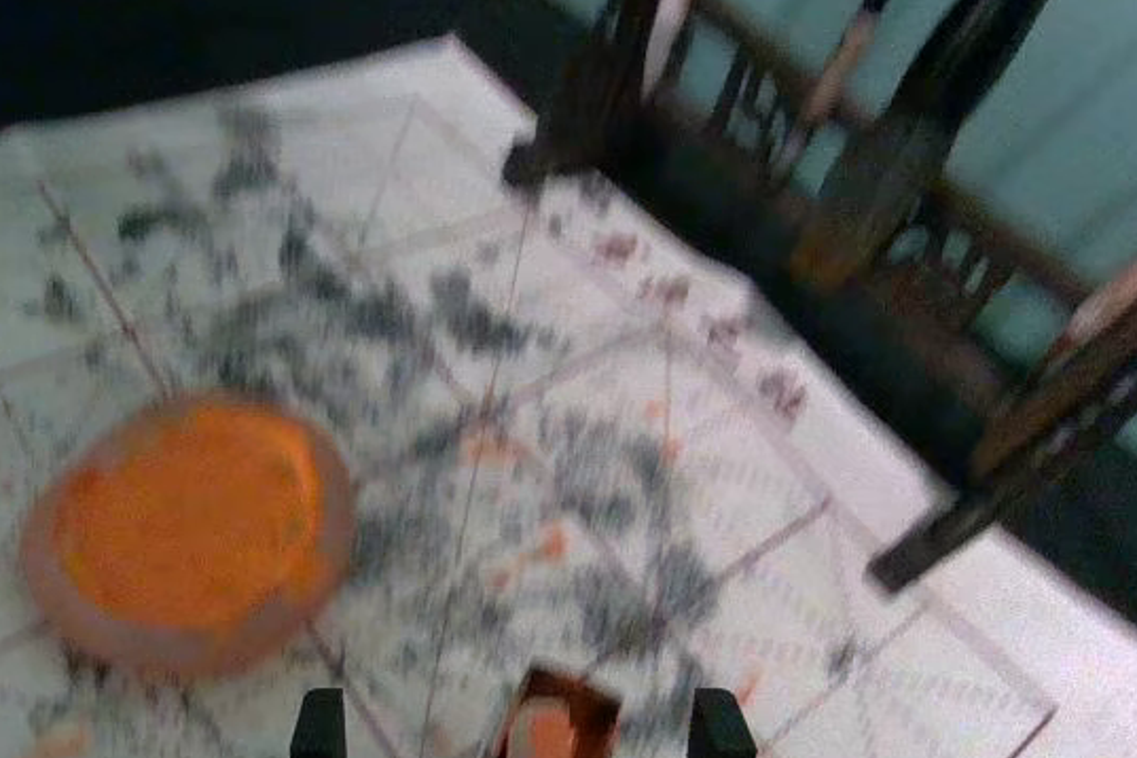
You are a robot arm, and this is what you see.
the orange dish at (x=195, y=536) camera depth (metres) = 0.26
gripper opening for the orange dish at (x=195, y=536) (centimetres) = 10
